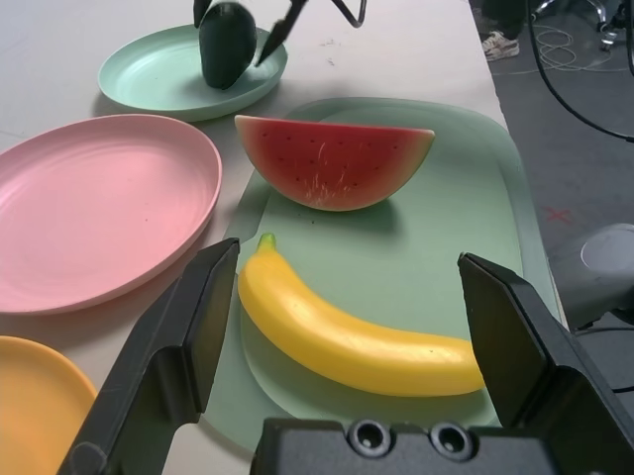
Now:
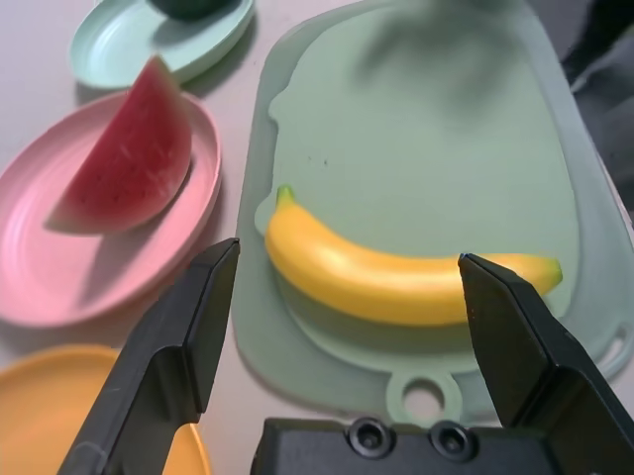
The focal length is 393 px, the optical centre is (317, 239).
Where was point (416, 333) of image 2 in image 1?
[363, 399]
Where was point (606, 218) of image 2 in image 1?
hidden
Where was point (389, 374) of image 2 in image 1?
hidden
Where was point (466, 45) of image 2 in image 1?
[454, 155]
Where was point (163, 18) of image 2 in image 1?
[196, 64]
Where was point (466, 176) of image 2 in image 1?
[434, 264]
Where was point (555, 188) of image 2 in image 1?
hidden
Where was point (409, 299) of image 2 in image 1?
[364, 362]
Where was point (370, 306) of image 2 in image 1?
[326, 361]
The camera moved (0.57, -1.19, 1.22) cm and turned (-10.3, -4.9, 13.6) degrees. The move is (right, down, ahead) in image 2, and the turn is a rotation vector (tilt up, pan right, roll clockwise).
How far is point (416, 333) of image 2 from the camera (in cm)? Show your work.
Same point in image 1: (363, 399)
Lens distortion: small
Without the rotation = (363, 399) rotated by (10.3, 4.9, -13.6) degrees = (421, 306)
Parallax in y = 306 - 333 = -27 px
Pixels from centre = 306 - 239 = 67 px
Depth = (focal length · move down - pixels from centre · move ahead) / parallax = (393 · (-1.19) - 67 · 1.22) / (-27) = (-467.67 - 81.74) / (-27) = -549.41 / (-27) = 20.3 cm
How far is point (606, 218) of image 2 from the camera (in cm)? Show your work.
Same point in image 1: hidden, so can't triangulate
Estimated depth ≈ 20.5 cm
